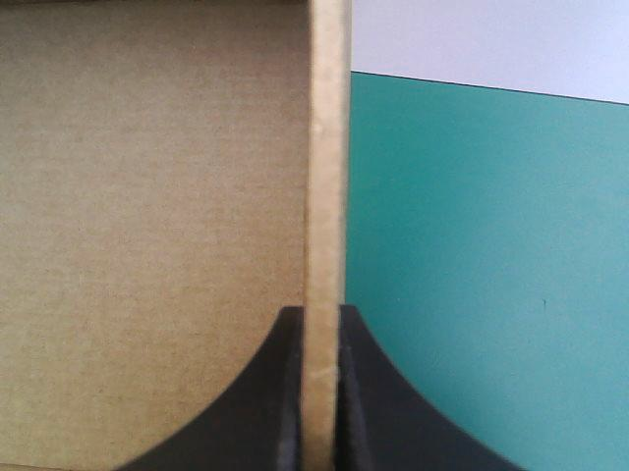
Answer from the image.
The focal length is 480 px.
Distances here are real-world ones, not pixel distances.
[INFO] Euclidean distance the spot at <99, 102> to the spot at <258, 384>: 134 mm.
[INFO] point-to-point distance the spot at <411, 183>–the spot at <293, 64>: 340 mm.
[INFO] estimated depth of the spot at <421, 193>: 483 mm.
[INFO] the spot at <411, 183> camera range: 494 mm.
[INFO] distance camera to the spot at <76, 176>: 175 mm.
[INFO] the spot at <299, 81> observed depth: 171 mm.
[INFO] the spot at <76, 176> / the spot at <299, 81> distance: 87 mm.
